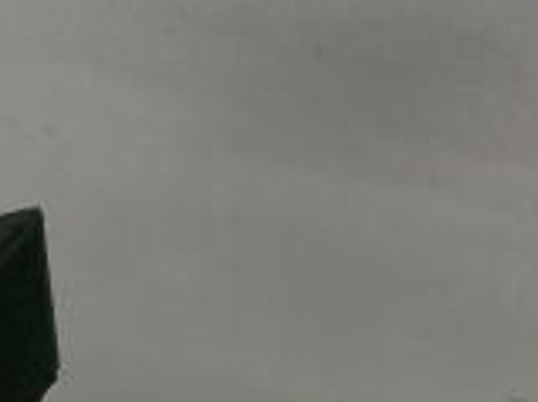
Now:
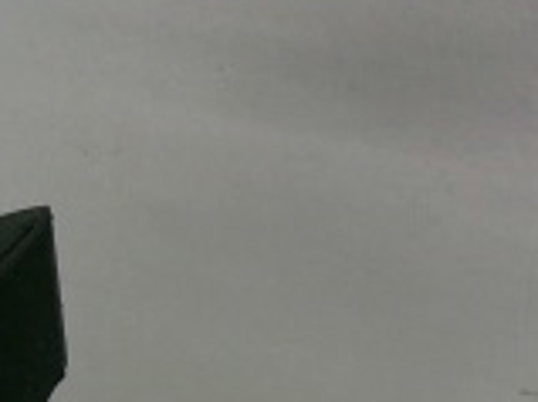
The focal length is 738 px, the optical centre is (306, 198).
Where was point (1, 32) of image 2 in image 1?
out of view
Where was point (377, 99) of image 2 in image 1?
[350, 70]
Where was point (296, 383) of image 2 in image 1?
[257, 391]
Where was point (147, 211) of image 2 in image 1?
[86, 197]
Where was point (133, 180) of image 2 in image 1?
[70, 162]
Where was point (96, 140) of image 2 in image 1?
[26, 116]
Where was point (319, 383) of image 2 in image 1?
[283, 391]
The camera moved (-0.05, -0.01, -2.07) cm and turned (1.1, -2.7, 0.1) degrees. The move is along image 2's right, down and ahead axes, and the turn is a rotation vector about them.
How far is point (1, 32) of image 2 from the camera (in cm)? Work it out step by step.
Same point in image 1: out of view, so can't triangulate
Estimated depth ~ 17.6 cm
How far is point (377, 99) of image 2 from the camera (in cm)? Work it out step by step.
Same point in image 1: (350, 70)
Lens distortion: small
Corrected for the turn = (350, 70) rotated by (-1.1, 2.7, -0.1) degrees = (385, 84)
Shift in y = 84 - 99 = -15 px
Pixels from centre = 84 - 198 = -114 px
Depth = (focal length * move down - pixels from centre * move ahead) / shift = (738 * (-0.01) - (-114) * (-2.07)) / (-15) = (-7.38 - 235.98) / (-15) = -243.36 / (-15) = 16.2 cm
